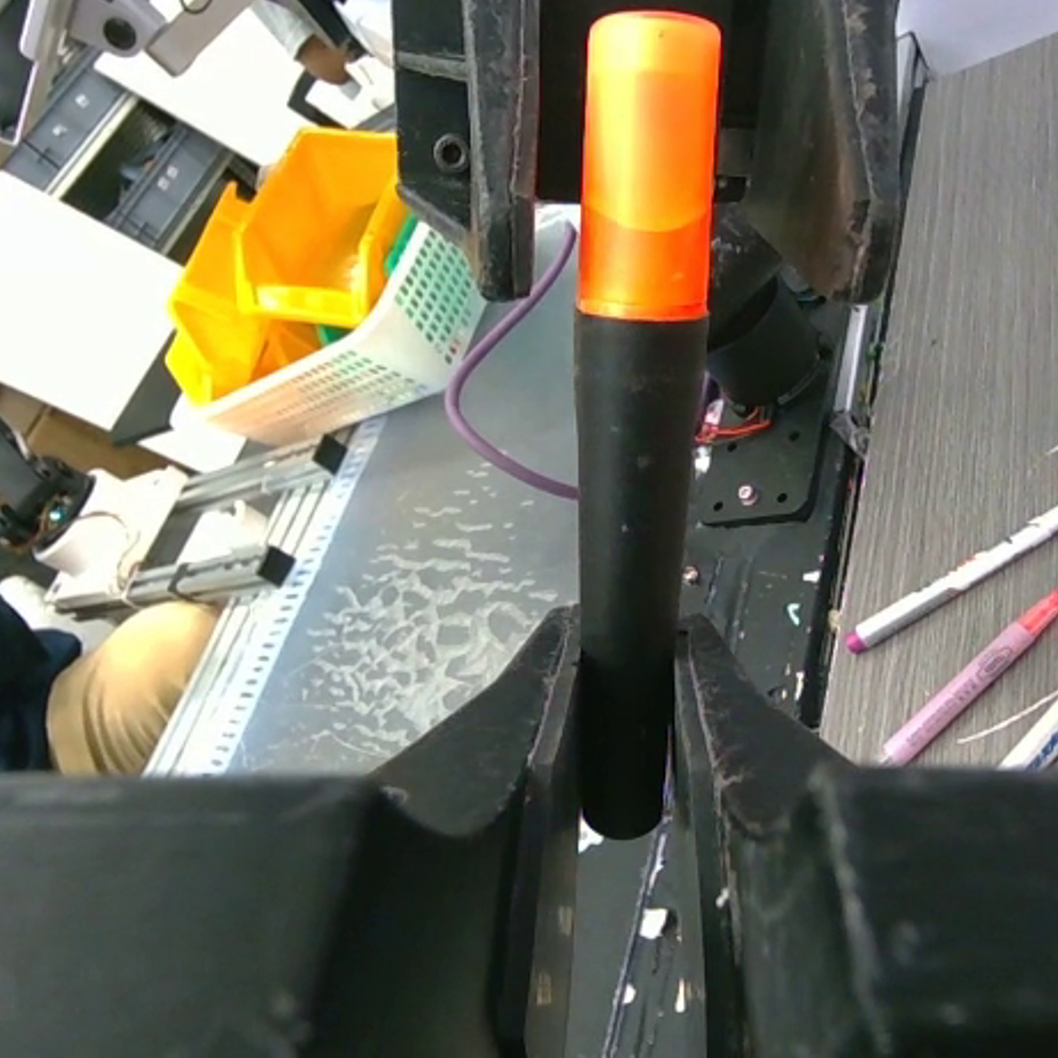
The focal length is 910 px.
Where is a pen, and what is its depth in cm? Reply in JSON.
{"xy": [916, 604], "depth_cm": 39.7}
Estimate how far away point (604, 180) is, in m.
0.101
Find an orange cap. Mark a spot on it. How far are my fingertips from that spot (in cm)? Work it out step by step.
Where the fingertips would meet: at (628, 625), depth ≈ 14.9 cm
Orange cap: at (650, 60), depth ≈ 9.5 cm
Ahead = object depth - fingertip depth = 9.5 - 14.9 = -5.4 cm
Right of the fingertips ≈ 0.3 cm
Down from the fingertips ≈ -6.6 cm
Total distance = √(ahead² + right² + down²) = √((-5.4)² + 0.3² + (-6.6)²) = 8.5 cm
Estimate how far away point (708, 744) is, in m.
0.087
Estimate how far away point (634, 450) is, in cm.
10.8
